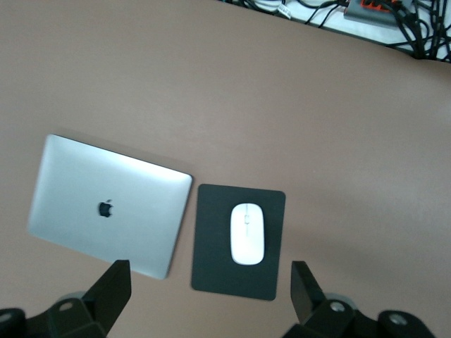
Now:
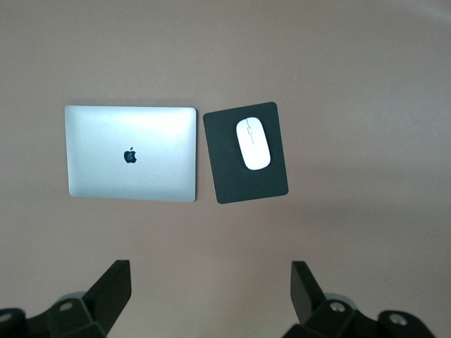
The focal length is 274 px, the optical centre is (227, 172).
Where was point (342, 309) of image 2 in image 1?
on the gripper
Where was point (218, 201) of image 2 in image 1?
[191, 287]
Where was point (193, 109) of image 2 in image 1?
[189, 176]
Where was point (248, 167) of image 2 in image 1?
[235, 259]
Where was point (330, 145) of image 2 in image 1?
[337, 258]
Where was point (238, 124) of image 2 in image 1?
[236, 207]
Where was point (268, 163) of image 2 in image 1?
[259, 261]
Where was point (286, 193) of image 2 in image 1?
[272, 299]
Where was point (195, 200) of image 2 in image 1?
[165, 278]
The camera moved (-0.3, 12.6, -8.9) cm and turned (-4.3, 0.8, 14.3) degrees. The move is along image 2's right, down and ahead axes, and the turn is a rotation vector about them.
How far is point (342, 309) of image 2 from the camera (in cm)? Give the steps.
In image 1: it moves with the camera, so can't triangulate
Depth by eye ≈ 10.2 cm
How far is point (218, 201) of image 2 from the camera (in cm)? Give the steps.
In image 1: (191, 287)
Lens distortion: small
Without the rotation = (191, 287) rotated by (4.3, -0.8, -14.3) degrees = (214, 269)
Disparity in y = 269 − 201 = 68 px
Pixels from centre = 269 − 172 = 97 px
Depth = (focal length × move down − pixels from centre × move ahead) / disparity = (274 × 12.6 − 97 × (-8.9)) / 68 = (3452.4 − (-863.3)) / 68 = 4315.7 / 68 = 63.5 cm
